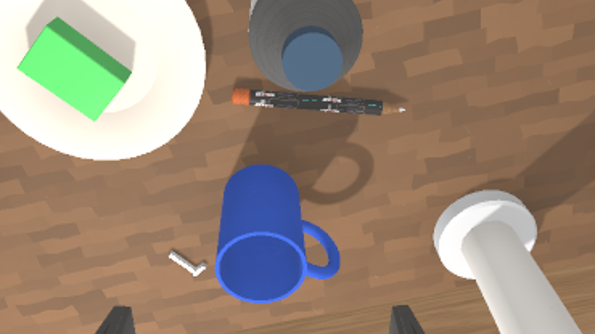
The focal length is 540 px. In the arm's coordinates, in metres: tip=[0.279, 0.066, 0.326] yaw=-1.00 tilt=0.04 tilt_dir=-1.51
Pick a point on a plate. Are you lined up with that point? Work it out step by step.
Plate: at (105, 15)
Going straight down, the gripper lands at: (262, 28)
Error right in the image ≈ -0.113 m
Error up in the image ≈ 0.011 m
Image right, in the arm's axes = (cos(yaw), sin(yaw)) = (cos(-1.00), sin(-1.00)) = (0.540, -0.841)
Image up, in the arm's axes = (-sin(yaw), cos(yaw)) = (0.841, 0.540)
Move = error right · image right + error up · image up = -0.113 · (0.540, -0.841) + 0.011 · (0.841, 0.540) = (-0.052, 0.101) m
Goal = tip + move = (0.279, 0.066) + (-0.052, 0.101) = (0.227, 0.167) m
Length of the move = √((-0.052)² + 0.101²) = 0.114 m
Lined up (within 0.02 m)? 0.114 ≥ 0.02, so no
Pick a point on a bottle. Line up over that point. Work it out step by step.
Bottle: at (304, 23)
Going straight down, the gripper lands at: (262, 28)
Error right in the image ≈ 0.022 m
Error up in the image ≈ 0.036 m
Image right, in the arm's axes = (cos(yaw), sin(yaw)) = (cos(-1.00), sin(-1.00)) = (0.540, -0.841)
Image up, in the arm's axes = (-sin(yaw), cos(yaw)) = (0.841, 0.540)
Move = error right · image right + error up · image up = 0.022 · (0.540, -0.841) + 0.036 · (0.841, 0.540) = (0.042, 0.001) m
Goal = tip + move = (0.279, 0.066) + (0.042, 0.001) = (0.321, 0.067) m
Length of the move = √(0.042² + 0.001²) = 0.042 m
Lined up already (within 0.02 m)? 0.042 ≥ 0.02, so no
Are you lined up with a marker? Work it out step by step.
Marker: at (312, 101)
Going straight down, the gripper lands at: (262, 28)
Error right in the image ≈ 0.039 m
Error up in the image ≈ -0.055 m
Image right, in the arm's axes = (cos(yaw), sin(yaw)) = (cos(-1.00), sin(-1.00)) = (0.540, -0.841)
Image up, in the arm's axes = (-sin(yaw), cos(yaw)) = (0.841, 0.540)
Move = error right · image right + error up · image up = 0.039 · (0.540, -0.841) + (-0.055) · (0.841, 0.540) = (-0.025, -0.062) m
Goal = tip + move = (0.279, 0.066) + (-0.025, -0.062) = (0.254, 0.004) m
Length of the move = √((-0.025)² + (-0.062)²) = 0.067 m
Lined up (within 0.02 m)? 0.067 ≥ 0.02, so no
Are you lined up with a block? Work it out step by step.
Block: at (74, 68)
Going straight down, the gripper lands at: (262, 28)
Error right in the image ≈ -0.133 m
Error up in the image ≈ -0.020 m
Image right, in the arm's axes = (cos(yaw), sin(yaw)) = (cos(-1.00), sin(-1.00)) = (0.540, -0.841)
Image up, in the arm's axes = (-sin(yaw), cos(yaw)) = (0.841, 0.540)
Move = error right · image right + error up · image up = -0.133 · (0.540, -0.841) + (-0.020) · (0.841, 0.540) = (-0.089, 0.101) m
Goal = tip + move = (0.279, 0.066) + (-0.089, 0.101) = (0.190, 0.167) m
Length of the move = √((-0.089)² + 0.101²) = 0.135 m
Lined up (within 0.02 m)? 0.135 ≥ 0.02, so no
